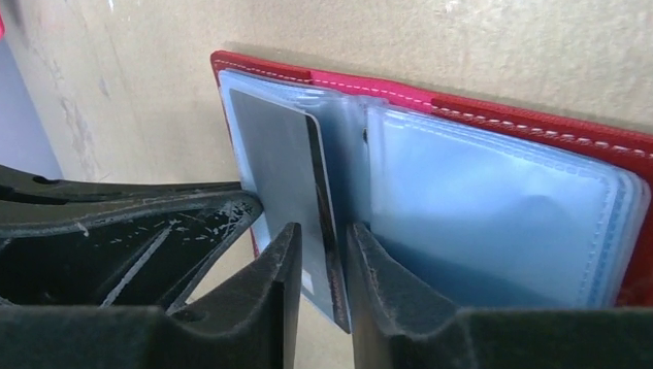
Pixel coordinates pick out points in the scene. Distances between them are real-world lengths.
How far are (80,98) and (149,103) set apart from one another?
0.515 ft

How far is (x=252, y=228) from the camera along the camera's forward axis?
0.201m

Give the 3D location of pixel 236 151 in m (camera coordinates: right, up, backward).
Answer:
(-0.036, 0.014, -0.183)

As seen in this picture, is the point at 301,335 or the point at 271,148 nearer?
the point at 271,148

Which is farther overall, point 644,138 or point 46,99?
point 46,99

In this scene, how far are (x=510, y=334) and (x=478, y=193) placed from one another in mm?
75

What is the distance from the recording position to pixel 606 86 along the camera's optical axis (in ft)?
0.268

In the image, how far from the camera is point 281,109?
142 millimetres

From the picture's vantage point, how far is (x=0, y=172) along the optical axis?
16.4cm

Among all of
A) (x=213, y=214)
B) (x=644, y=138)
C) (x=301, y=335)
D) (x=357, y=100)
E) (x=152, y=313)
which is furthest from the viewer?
(x=301, y=335)

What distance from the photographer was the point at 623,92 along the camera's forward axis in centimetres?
8.0

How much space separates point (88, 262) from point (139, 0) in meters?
0.132

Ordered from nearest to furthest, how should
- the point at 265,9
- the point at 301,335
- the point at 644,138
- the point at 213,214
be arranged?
1. the point at 644,138
2. the point at 265,9
3. the point at 213,214
4. the point at 301,335

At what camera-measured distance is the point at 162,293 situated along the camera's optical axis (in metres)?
0.175

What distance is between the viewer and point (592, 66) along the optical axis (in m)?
0.082

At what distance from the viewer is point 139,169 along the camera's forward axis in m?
0.325

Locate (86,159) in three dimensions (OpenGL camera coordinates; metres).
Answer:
(-0.244, 0.026, -0.455)

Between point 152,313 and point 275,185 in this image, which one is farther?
point 275,185

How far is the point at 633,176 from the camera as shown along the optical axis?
0.258 ft

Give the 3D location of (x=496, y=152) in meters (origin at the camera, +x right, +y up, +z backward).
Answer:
(0.037, 0.007, -0.096)

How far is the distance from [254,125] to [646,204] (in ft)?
0.391

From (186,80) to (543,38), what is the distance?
16.8 centimetres

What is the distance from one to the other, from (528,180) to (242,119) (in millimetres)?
106
